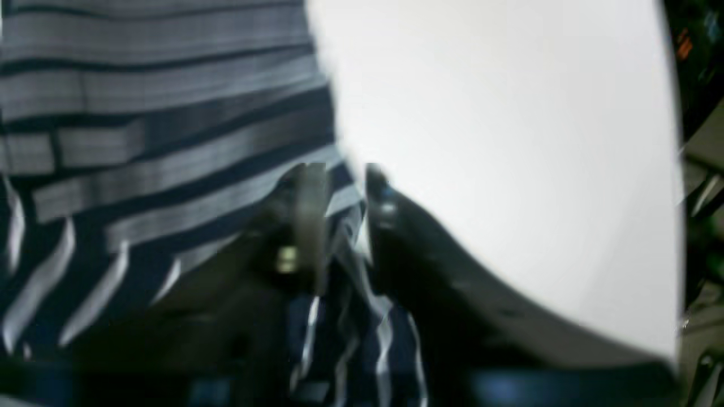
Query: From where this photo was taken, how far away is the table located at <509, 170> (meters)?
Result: 0.237 meters.
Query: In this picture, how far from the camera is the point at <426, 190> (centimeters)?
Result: 21.5 centimeters.
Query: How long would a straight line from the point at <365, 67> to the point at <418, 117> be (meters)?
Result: 0.050 meters.
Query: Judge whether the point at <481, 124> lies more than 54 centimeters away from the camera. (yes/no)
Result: No.
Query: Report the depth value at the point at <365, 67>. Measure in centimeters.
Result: 21.0 centimeters.
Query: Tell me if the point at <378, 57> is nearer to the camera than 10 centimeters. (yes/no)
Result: No.
